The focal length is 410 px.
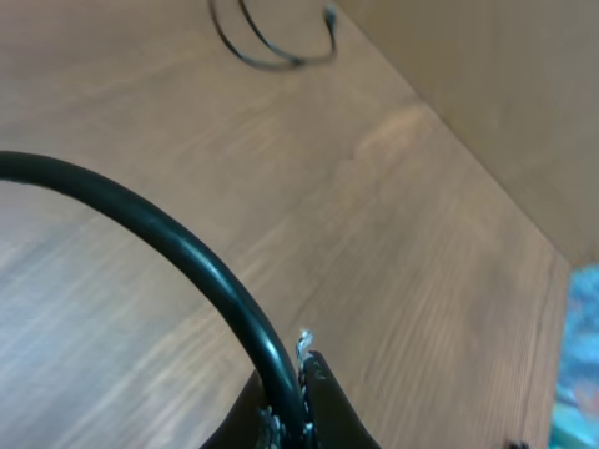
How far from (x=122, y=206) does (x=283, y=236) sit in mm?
353

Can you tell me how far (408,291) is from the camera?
48.3cm

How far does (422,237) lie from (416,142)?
0.17m

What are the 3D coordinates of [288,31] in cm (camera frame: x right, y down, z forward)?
(-1.5, -28.0, 58.7)

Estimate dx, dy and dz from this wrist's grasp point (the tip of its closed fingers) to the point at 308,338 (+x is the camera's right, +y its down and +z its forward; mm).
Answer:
(10, 74, 289)

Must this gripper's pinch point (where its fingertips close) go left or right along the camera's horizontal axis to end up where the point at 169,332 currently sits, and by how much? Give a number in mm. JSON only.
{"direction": "left", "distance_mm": 103}

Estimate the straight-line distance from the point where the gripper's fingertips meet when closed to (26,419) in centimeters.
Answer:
25.4

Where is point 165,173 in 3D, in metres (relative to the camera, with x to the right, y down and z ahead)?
(-0.127, -0.048, 0.383)

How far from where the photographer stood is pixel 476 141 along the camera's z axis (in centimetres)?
70.5

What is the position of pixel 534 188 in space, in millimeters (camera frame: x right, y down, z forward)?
(407, -62, 696)

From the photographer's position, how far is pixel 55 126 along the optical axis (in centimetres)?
34.9

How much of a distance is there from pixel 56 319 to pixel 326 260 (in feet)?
0.84

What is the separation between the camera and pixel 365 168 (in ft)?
1.77

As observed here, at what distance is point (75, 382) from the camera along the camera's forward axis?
0.913 feet

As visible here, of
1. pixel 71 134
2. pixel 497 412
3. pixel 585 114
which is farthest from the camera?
pixel 585 114

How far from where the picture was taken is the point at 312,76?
56.7 cm

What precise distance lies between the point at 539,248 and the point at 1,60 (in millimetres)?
775

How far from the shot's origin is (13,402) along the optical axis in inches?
10.12

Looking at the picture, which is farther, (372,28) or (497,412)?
(372,28)

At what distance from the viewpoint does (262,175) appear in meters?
0.44

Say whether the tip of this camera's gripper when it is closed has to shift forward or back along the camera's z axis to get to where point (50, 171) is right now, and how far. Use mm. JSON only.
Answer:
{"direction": "back", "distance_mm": 20}

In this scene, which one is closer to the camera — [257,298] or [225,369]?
[225,369]

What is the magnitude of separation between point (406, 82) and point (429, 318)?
0.42 meters

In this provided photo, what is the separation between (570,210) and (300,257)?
53.4 centimetres

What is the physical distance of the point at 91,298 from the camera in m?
0.31

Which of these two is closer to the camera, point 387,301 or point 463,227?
point 387,301

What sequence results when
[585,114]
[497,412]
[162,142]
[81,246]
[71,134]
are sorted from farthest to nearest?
[585,114] > [497,412] > [162,142] > [71,134] > [81,246]
